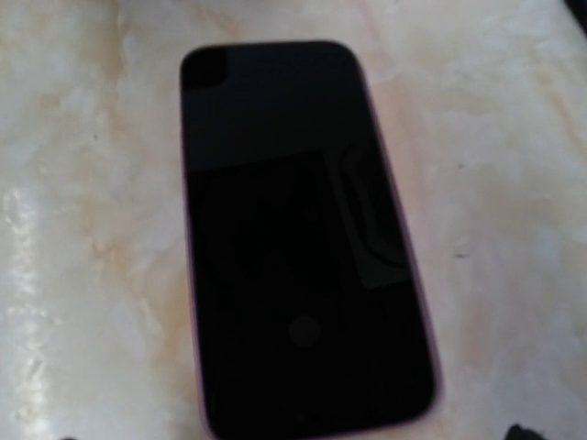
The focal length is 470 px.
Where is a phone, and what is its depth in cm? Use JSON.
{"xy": [315, 346], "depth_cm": 14.3}
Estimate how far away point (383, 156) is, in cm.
17.4
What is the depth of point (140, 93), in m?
0.176
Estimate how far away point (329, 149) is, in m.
0.168
